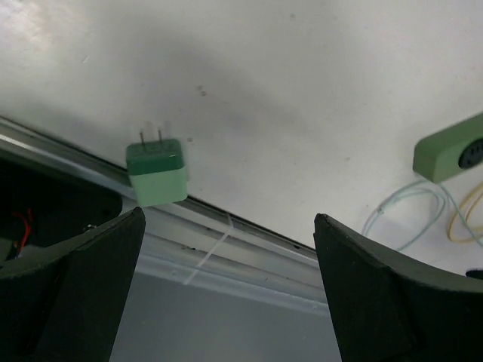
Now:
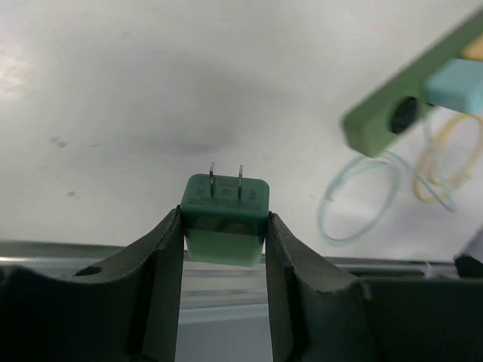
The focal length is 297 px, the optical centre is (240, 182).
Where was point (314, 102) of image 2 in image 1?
[403, 122]
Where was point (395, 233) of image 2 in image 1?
hidden
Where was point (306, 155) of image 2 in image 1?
[379, 166]
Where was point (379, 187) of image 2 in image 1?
[422, 214]
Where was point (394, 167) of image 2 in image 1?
[440, 199]
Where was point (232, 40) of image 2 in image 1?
[366, 50]
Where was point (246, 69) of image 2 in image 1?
[365, 77]
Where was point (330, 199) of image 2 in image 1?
[380, 211]
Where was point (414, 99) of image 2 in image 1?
out of view
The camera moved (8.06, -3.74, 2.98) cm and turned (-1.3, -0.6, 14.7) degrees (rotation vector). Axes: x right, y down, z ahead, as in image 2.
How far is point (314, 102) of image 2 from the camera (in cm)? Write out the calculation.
Match in image 1: (403, 122)
Lens distortion: small
Corrected for the turn = (403, 122) rotated by (1.3, 0.6, -14.7) degrees = (386, 74)
Disparity in x = 386 - 314 = 72 px
Pixels from centre = 386 - 240 = 146 px
Depth = (focal length × move right - pixels from centre × move ahead) / disparity = (297 × 8.06 - 146 × 2.98) / 72 = (2393.82 - 435.08) / 72 = 1958.74 / 72 = 27.2 cm
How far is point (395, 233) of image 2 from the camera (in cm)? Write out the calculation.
Match in image 1: hidden, so can't triangulate
Depth ≈ 44.2 cm
